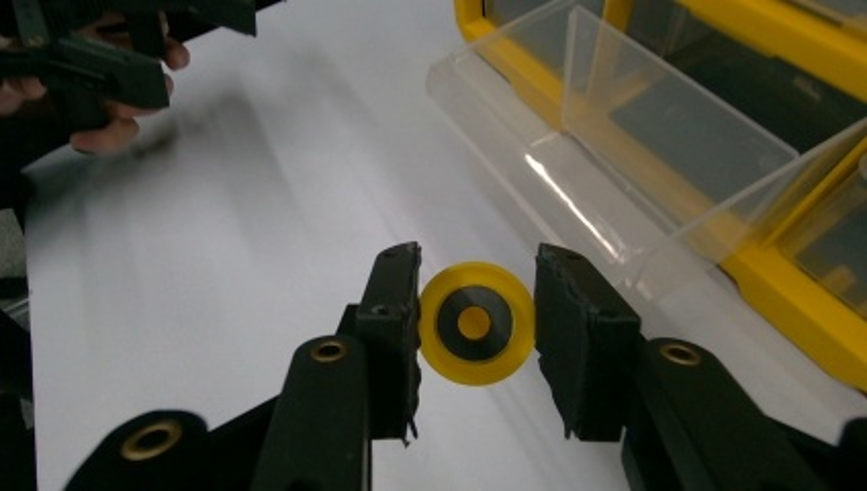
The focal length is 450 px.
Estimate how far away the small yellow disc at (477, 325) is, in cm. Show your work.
Actual size ≈ 2.4 cm
Endpoints: (477, 262), (477, 383)
Size in the image = 383 - 262 = 121 px
Distance from the camera = focal length · actual size / size in the image = 450 · 2.4 / 121 = 8.9 cm
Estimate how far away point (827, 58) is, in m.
0.144
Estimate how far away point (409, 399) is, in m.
0.078
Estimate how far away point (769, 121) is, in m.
0.175
